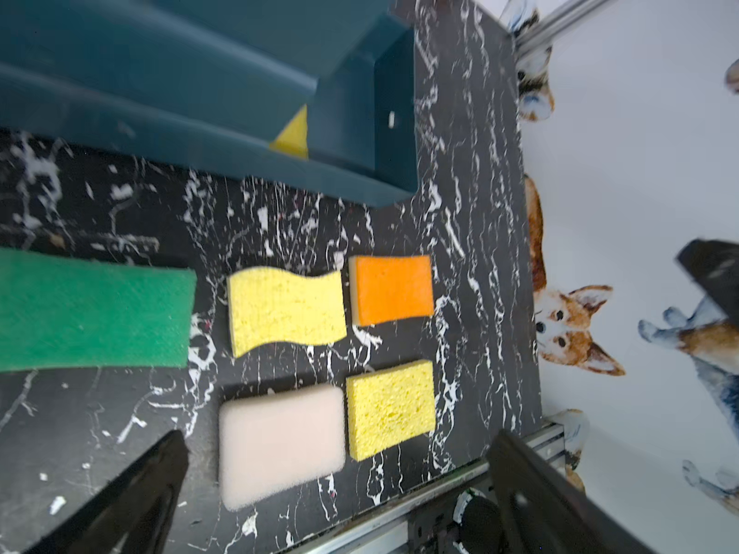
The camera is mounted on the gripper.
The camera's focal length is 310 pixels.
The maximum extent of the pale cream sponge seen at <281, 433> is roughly 11 centimetres.
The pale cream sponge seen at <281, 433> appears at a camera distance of 27 centimetres.
